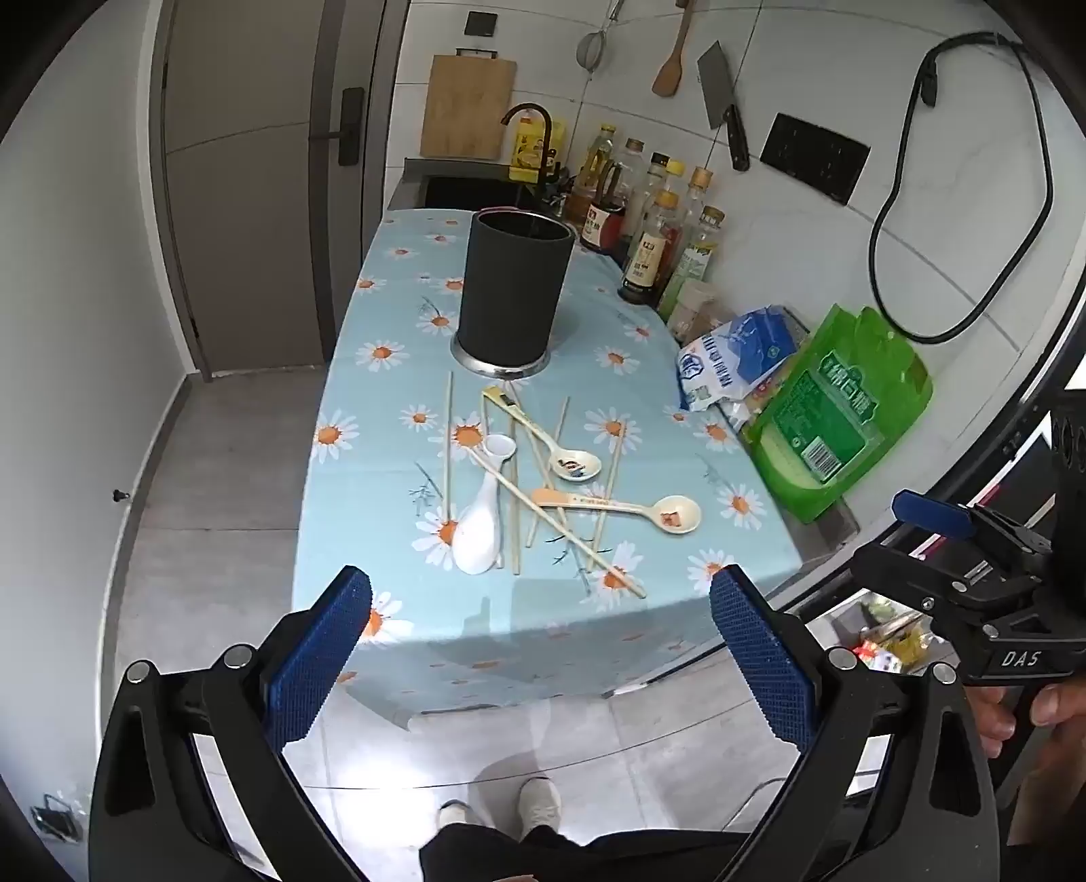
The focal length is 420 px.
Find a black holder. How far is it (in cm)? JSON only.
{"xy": [518, 252], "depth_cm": 35.7}
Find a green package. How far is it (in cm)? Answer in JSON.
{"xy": [857, 384], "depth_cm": 33.6}
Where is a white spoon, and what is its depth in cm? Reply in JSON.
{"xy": [476, 537], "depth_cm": 30.3}
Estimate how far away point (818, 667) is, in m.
0.063
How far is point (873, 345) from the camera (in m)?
0.315
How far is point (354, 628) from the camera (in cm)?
9.4
